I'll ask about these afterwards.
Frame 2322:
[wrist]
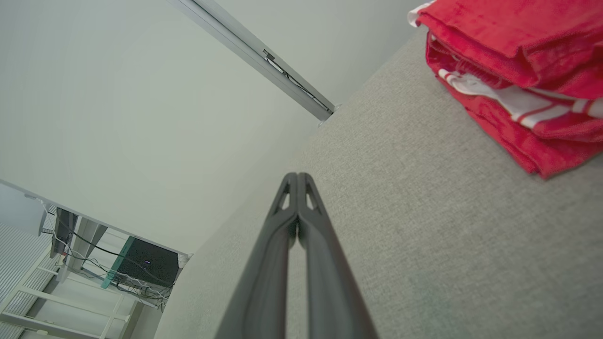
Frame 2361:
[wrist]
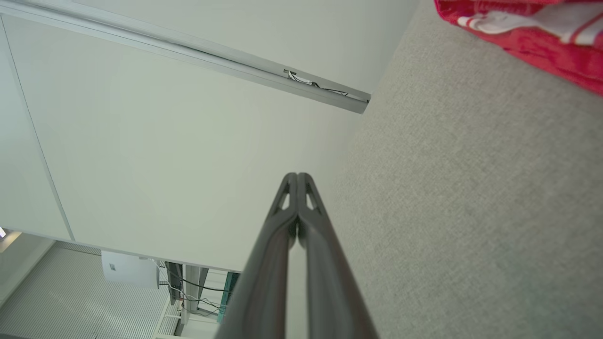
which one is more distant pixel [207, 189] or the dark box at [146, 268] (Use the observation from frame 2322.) the dark box at [146, 268]
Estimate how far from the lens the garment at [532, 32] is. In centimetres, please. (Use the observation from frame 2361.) approx. 12.7 centimeters
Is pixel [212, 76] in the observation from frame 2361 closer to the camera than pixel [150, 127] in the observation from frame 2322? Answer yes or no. yes
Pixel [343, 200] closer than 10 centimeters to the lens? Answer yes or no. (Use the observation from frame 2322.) no
